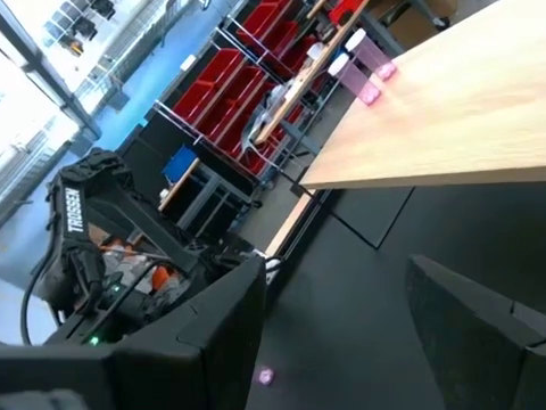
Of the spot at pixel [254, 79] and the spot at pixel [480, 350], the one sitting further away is the spot at pixel [254, 79].
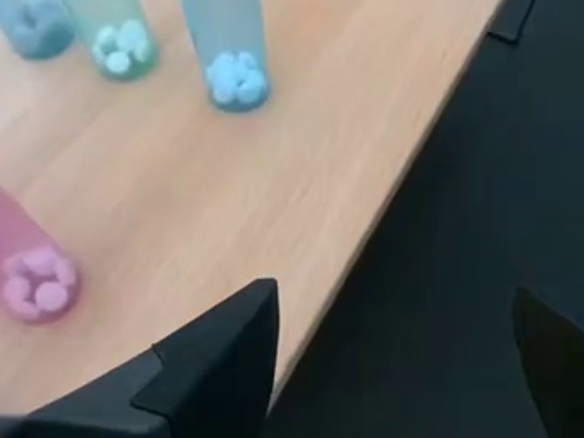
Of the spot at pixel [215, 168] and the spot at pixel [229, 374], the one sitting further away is the spot at pixel [215, 168].
